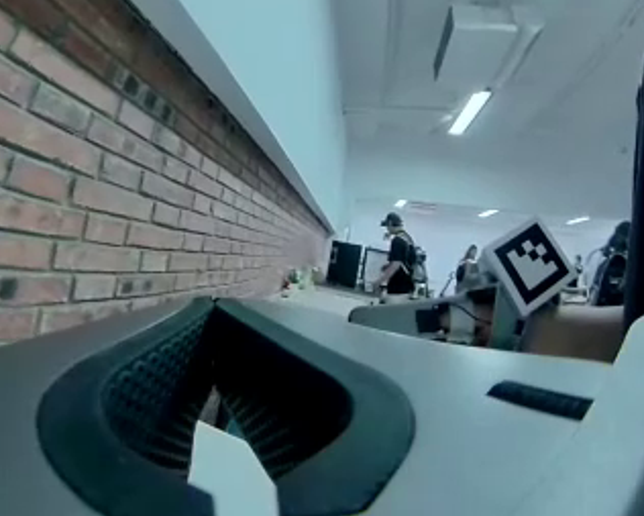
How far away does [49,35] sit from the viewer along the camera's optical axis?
0.247 m

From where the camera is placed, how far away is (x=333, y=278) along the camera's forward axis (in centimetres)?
362.3

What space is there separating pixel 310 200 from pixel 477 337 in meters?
2.103

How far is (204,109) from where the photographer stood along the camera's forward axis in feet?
2.483

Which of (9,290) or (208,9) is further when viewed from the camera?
(208,9)

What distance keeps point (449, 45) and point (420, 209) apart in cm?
350.9

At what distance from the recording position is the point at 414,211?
5.583 metres

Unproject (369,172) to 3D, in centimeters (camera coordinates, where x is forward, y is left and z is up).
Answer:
(497.1, -79.9, 131.4)

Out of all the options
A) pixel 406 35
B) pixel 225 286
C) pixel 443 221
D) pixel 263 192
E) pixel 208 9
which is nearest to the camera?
pixel 208 9

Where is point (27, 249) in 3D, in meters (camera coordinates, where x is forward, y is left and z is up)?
(0.337, 0.429, -0.022)

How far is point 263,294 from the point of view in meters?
1.833

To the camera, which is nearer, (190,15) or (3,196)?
(3,196)

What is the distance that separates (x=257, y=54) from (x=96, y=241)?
0.639 m

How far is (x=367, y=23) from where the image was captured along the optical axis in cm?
237.1

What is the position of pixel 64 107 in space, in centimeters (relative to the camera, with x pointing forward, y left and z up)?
(32.3, 39.1, 21.4)

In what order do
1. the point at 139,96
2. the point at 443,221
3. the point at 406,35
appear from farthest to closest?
the point at 443,221 → the point at 406,35 → the point at 139,96

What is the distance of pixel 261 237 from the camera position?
1.575 metres

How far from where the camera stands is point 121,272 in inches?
22.81

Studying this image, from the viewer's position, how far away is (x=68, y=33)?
0.275 m

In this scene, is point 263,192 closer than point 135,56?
No

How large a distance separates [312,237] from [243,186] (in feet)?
7.241

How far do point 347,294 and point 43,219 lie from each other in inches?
109.22

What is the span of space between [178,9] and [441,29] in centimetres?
309.4
